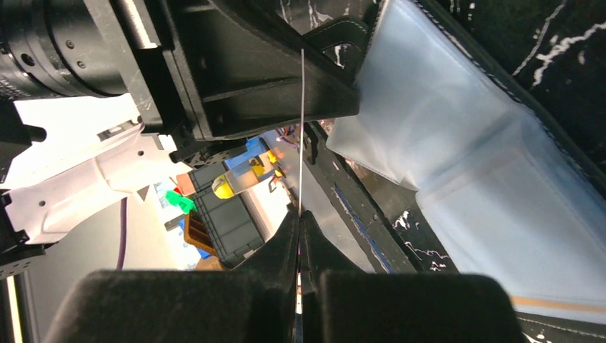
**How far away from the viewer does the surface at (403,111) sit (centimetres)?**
approx. 15.0 cm

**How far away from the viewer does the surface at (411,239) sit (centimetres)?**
approx. 24.7 cm

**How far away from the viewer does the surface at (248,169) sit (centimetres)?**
approx. 86.9 cm

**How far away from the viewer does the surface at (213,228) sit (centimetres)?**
approx. 225.5 cm

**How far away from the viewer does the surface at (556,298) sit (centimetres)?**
approx. 12.3 cm

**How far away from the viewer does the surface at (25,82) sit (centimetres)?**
approx. 15.3 cm

